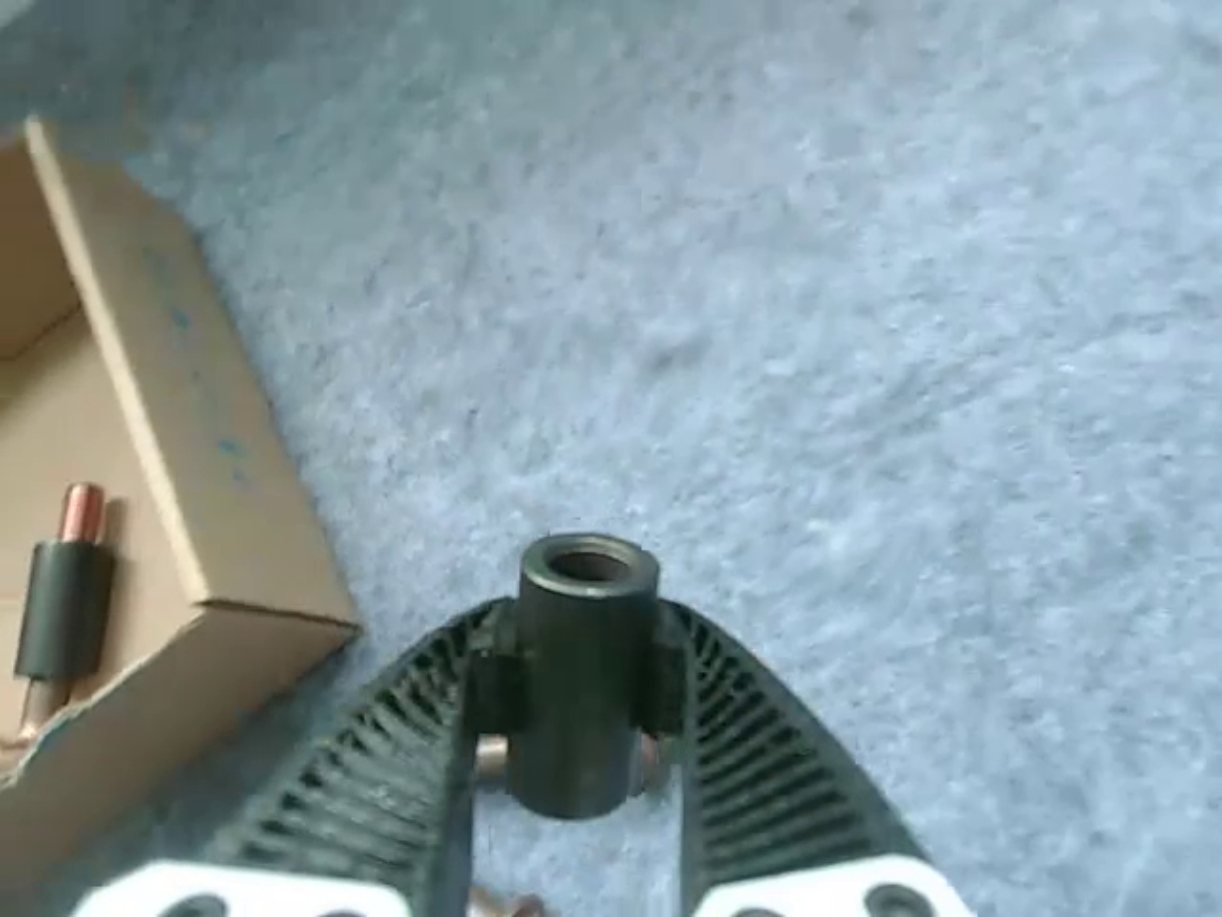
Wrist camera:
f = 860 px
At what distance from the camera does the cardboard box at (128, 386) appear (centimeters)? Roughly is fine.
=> Roughly 19 centimeters.
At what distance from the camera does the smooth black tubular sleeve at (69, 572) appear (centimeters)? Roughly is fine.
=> Roughly 22 centimeters.
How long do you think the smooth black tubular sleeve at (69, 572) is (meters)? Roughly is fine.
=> Roughly 0.04 meters.
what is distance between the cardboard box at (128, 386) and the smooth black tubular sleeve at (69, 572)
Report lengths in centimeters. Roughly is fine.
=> Roughly 7 centimeters.
